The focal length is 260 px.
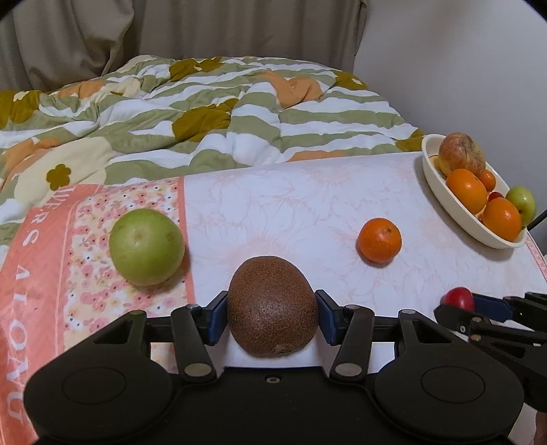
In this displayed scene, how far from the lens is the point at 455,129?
2.315ft

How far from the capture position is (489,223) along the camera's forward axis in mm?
222

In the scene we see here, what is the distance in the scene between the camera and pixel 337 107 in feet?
2.40

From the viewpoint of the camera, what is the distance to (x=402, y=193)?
0.840 ft

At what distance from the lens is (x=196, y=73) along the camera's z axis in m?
0.79

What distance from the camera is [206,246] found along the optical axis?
0.19 m

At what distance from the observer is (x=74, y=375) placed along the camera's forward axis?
0.05m

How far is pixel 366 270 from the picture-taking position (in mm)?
195

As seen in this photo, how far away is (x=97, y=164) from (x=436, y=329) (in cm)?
63.6

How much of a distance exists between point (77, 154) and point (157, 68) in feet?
1.78

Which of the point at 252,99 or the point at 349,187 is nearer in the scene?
the point at 349,187

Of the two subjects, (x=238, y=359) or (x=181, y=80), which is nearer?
(x=238, y=359)

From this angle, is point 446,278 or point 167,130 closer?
point 446,278

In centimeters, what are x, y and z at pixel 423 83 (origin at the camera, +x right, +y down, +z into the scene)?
(60.5, -62.8, 75.6)

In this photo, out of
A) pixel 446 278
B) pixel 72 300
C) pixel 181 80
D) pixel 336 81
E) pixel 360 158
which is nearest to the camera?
pixel 72 300

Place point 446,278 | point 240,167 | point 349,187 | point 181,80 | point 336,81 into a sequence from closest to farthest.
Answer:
point 446,278
point 349,187
point 240,167
point 181,80
point 336,81

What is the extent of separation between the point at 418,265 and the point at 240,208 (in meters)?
0.17

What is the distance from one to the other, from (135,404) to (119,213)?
7.62 inches

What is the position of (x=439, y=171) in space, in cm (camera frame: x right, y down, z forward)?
(23.0, -9.4, 28.9)

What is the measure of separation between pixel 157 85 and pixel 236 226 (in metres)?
0.84

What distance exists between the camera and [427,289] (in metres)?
0.19

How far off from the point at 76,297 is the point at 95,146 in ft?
1.61

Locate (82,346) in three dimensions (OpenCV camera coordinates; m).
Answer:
(-0.062, 0.035, 0.060)
